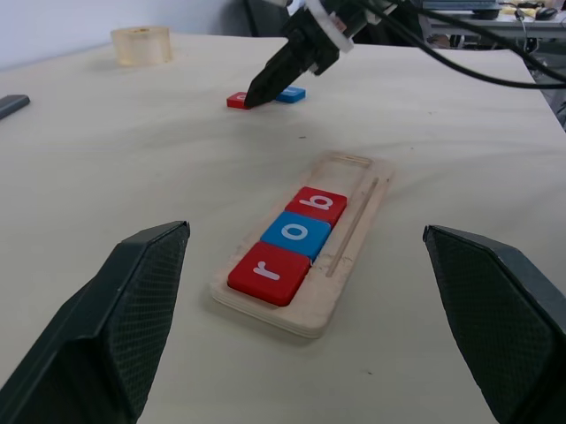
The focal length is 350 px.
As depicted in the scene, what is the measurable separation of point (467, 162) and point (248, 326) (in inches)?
9.58

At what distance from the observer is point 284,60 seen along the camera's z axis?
340 millimetres

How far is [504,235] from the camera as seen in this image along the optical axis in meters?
0.22

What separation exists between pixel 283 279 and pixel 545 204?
20.6cm

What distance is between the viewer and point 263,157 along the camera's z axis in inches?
12.05

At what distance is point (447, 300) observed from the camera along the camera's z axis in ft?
0.29

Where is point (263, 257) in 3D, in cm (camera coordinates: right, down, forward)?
(-1.0, 2.3, 18.6)

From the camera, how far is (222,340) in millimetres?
157

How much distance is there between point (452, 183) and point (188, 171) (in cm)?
21.1

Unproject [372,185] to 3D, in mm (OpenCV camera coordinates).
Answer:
(67, -21, 261)

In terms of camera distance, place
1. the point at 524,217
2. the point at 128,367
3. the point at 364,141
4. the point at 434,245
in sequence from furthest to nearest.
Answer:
the point at 364,141
the point at 524,217
the point at 434,245
the point at 128,367

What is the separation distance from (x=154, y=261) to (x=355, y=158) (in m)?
0.25

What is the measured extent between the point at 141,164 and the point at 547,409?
30.1cm

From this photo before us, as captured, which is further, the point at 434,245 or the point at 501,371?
the point at 434,245

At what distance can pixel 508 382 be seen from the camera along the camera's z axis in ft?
0.22

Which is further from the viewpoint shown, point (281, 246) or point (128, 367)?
point (281, 246)

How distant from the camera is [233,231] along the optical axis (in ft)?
0.73

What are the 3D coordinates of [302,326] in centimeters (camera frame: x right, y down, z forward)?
(0.9, 5.2, 15.9)

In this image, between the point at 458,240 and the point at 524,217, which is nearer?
the point at 458,240

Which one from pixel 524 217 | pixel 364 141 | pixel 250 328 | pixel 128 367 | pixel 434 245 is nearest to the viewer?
pixel 128 367

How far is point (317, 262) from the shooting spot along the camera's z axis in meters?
0.19

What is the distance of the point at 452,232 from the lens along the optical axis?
0.09 metres

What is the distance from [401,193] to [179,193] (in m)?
0.17
